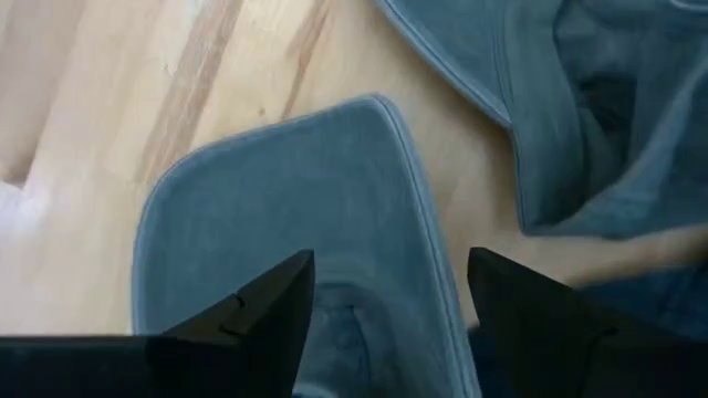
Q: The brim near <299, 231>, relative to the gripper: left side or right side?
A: Left
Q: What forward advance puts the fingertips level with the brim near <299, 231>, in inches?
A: 2.7 in
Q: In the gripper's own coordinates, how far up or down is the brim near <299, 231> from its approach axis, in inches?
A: Down by 0.9 in
